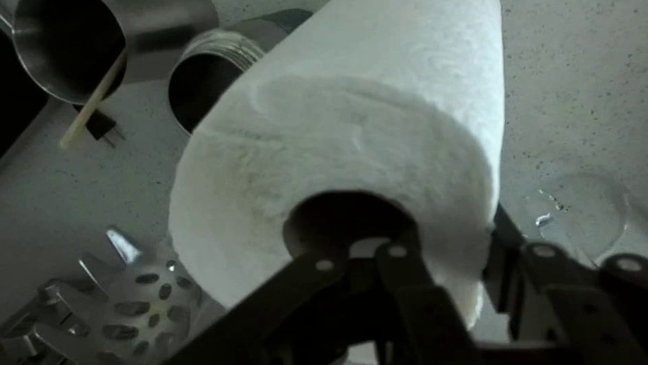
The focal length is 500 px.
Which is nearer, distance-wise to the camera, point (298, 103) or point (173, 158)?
point (298, 103)

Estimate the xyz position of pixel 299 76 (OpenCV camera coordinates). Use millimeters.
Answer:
(-7, -29, 136)

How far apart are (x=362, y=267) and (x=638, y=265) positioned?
2.61 inches

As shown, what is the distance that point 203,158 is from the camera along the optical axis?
15.0 cm

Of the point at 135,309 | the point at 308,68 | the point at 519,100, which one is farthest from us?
the point at 519,100

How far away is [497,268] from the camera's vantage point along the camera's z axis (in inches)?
5.77

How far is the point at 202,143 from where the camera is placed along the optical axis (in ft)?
0.49

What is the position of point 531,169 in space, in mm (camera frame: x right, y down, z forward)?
(197, -13, 466)

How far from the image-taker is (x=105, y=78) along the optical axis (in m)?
0.35

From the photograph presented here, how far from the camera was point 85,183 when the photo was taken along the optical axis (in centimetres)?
56.6

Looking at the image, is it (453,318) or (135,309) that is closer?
(453,318)

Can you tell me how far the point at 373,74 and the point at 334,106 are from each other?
0.044 feet

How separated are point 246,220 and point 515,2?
1.176 ft

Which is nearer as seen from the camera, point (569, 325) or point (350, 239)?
point (569, 325)

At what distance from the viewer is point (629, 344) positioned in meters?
0.09

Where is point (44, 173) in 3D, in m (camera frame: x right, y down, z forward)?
(-0.309, -0.010, 0.572)

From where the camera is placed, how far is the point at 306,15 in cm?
43.1

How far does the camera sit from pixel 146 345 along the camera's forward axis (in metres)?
0.23

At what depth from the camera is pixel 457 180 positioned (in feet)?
0.46

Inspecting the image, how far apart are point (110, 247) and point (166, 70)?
0.914 feet

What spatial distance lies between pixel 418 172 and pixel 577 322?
60mm

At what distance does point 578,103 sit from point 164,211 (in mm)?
433

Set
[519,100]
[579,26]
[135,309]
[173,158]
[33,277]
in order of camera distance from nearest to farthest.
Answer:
[135,309], [579,26], [519,100], [173,158], [33,277]
